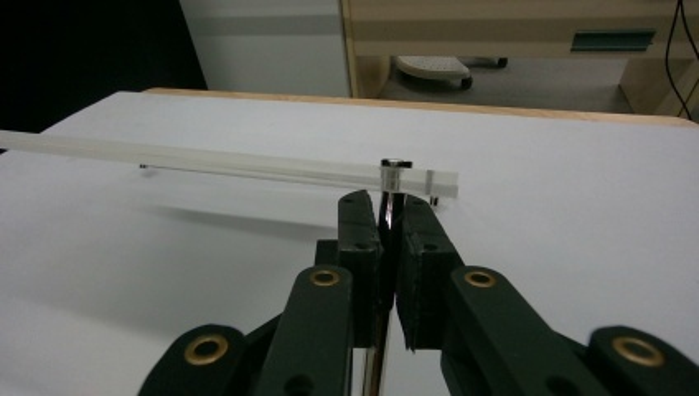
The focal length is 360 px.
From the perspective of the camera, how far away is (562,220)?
269 mm

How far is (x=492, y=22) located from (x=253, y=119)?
1.05m

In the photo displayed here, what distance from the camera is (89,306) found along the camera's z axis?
0.828ft

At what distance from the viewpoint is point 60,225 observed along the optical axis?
328 mm

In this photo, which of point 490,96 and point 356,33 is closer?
point 356,33

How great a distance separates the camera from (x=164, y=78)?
4.272 ft

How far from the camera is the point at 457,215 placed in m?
0.28

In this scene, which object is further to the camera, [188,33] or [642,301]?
[188,33]

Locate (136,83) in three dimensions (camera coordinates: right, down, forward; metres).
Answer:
(-0.729, -0.391, 1.219)

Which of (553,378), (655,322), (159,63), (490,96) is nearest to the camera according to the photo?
(553,378)

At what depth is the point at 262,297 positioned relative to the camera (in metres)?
0.24

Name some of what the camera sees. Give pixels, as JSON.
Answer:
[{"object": "leg", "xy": [391, 187]}, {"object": "plate", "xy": [206, 162]}]

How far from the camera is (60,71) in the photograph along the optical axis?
1.02 meters

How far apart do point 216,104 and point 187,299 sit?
0.33 meters

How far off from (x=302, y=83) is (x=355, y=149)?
118.8 cm

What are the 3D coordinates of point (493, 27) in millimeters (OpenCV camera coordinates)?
(482, -567, 1186)

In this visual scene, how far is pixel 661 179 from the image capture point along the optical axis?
0.959 feet

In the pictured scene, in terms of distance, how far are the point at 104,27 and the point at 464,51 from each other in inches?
46.26
